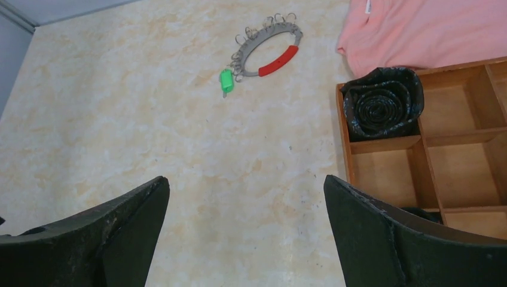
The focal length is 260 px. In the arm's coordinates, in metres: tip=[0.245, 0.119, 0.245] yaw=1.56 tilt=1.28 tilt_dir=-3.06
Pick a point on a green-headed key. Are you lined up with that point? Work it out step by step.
Green-headed key: pixel (226, 81)
Spot straight below the gripper: (301, 222)
Gap right in the picture ~ -0.114 m
Gap up in the picture ~ 0.245 m
Picture right, in the arm's axes = (cos(yaw), sin(yaw)) = (cos(1.56), sin(1.56)) = (0.011, 1.000)
Picture up, in the arm's axes = (-sin(yaw), cos(yaw)) = (-1.000, 0.011)
Move = gap right * picture right + gap up * picture up = -0.114 * (0.011, 1.000) + 0.245 * (-1.000, 0.011) = (-0.246, -0.111) m
Target = tip + move = (0.245, 0.119) + (-0.246, -0.111) = (-0.001, 0.008) m
Distance to move = sqrt((-0.246)**2 + (-0.111)**2) = 0.270 m
Lined up (within 0.02 m)? 0.270 >= 0.02, so no
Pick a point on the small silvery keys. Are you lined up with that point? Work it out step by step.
Small silvery keys: pixel (269, 23)
Spot straight below the gripper: (301, 222)
Gap right in the picture ~ -0.032 m
Gap up in the picture ~ 0.363 m
Picture right, in the arm's axes = (cos(yaw), sin(yaw)) = (cos(1.56), sin(1.56)) = (0.011, 1.000)
Picture up, in the arm's axes = (-sin(yaw), cos(yaw)) = (-1.000, 0.011)
Move = gap right * picture right + gap up * picture up = -0.032 * (0.011, 1.000) + 0.363 * (-1.000, 0.011) = (-0.363, -0.028) m
Target = tip + move = (0.245, 0.119) + (-0.363, -0.028) = (-0.118, 0.091) m
Distance to move = sqrt((-0.363)**2 + (-0.028)**2) = 0.364 m
Lined up (within 0.02 m)? 0.364 >= 0.02, so no
